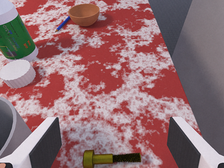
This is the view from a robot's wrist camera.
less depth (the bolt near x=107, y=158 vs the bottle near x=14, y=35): The bolt.
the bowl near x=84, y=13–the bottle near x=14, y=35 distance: 23 centimetres.
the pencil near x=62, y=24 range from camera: 42 centimetres.
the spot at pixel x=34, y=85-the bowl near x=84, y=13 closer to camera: The spot at pixel x=34, y=85.
